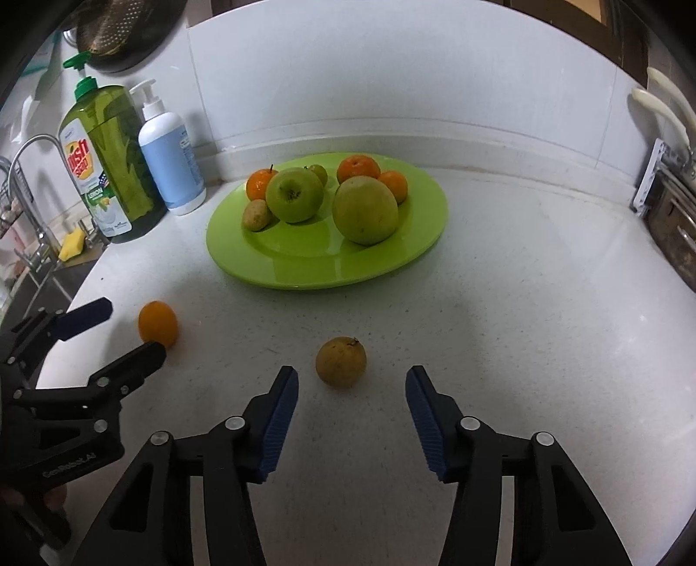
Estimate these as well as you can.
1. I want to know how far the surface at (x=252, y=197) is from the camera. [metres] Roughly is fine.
0.24 metres
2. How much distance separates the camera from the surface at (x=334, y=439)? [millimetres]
124 millimetres
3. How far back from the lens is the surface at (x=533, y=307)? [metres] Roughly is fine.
0.17 metres
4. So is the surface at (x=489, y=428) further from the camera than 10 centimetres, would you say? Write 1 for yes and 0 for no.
0
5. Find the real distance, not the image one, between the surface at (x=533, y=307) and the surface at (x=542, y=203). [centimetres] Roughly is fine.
19 centimetres
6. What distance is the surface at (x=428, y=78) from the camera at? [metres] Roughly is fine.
0.23 metres
